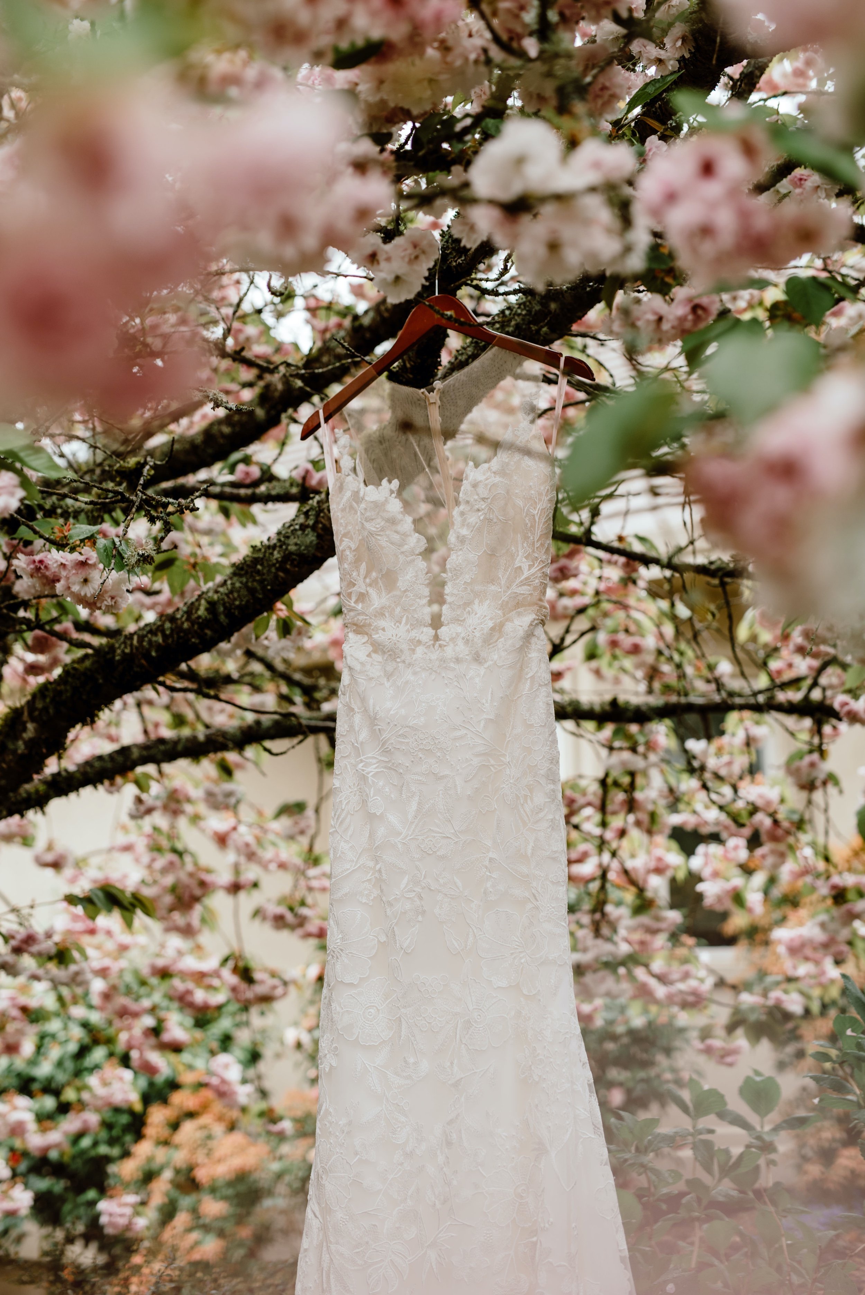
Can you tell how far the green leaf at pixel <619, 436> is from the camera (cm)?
74 centimetres
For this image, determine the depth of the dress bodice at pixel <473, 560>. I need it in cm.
149 centimetres
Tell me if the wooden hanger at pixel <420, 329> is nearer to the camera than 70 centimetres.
No
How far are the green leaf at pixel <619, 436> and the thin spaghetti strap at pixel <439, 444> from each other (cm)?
85 centimetres
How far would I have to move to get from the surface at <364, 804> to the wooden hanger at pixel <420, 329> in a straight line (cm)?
64 centimetres
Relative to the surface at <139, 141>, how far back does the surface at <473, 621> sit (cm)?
81 centimetres
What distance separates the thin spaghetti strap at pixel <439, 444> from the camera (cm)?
157 centimetres
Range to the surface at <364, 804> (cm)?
147 centimetres
